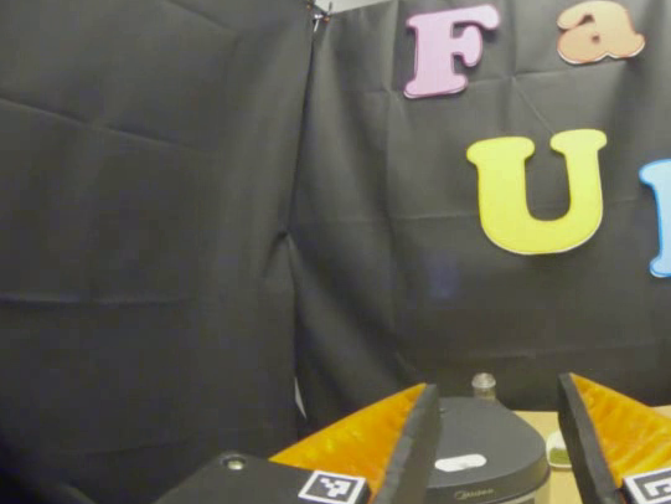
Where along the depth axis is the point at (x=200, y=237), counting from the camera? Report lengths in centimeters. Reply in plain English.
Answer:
The depth is 97.8 cm.
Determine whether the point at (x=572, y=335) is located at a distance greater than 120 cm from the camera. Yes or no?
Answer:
No.
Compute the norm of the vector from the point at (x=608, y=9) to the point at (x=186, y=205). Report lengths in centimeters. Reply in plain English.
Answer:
Roughly 132.6 cm in a straight line.
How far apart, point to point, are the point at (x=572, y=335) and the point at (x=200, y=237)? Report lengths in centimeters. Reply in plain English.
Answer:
Best guess: 94.2 cm.
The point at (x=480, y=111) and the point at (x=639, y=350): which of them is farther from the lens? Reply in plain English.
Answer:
I'd go with the point at (x=480, y=111).
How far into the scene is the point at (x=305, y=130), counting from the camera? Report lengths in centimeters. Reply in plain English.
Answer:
Roughly 121.8 cm.
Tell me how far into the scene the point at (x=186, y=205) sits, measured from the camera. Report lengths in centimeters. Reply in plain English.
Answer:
The depth is 94.9 cm.
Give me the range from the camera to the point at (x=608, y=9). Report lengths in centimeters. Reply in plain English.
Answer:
That's 72.8 cm.
